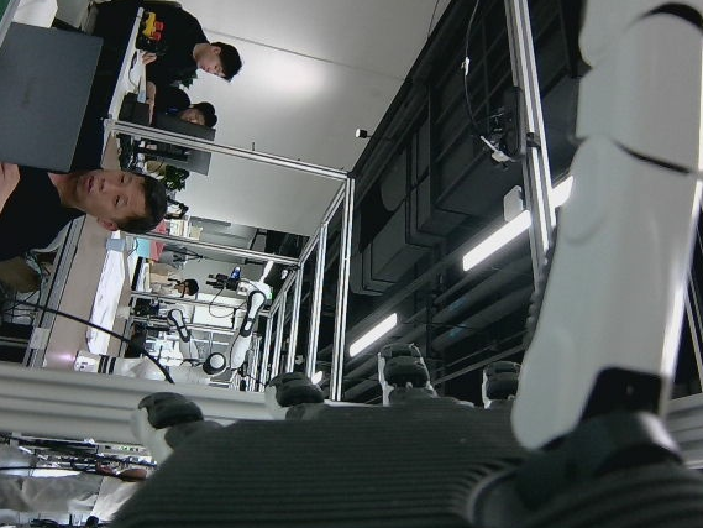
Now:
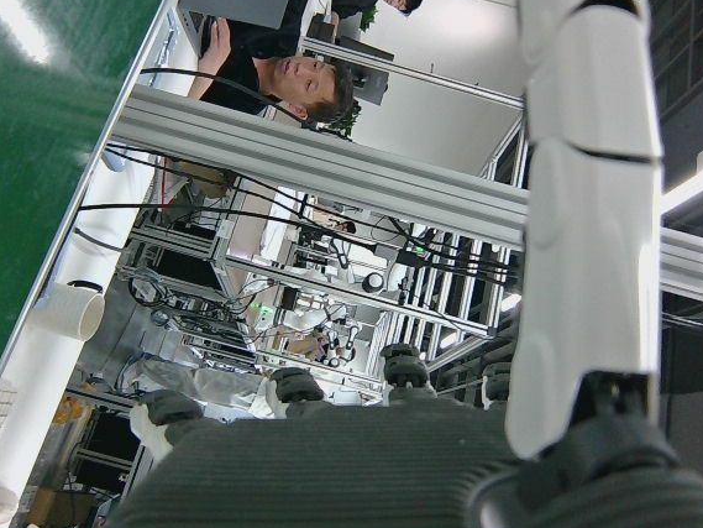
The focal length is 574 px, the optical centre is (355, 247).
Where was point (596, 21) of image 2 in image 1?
moved
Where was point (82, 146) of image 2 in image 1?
out of view
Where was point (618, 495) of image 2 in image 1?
on the gripper
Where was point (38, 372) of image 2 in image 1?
out of view
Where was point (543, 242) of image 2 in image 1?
on the gripper
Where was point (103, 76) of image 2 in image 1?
out of view
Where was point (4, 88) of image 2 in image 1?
out of view
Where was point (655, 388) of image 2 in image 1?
on the gripper
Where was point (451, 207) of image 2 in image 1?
hidden
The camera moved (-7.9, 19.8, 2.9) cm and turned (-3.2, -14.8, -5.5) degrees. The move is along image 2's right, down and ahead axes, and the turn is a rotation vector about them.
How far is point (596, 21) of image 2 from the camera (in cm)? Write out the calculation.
Same point in image 1: it moved, so can't triangulate
Estimated depth: about 8.6 cm
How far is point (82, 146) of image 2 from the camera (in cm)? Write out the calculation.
Same point in image 1: out of view, so can't triangulate
Estimated depth: about 40.9 cm
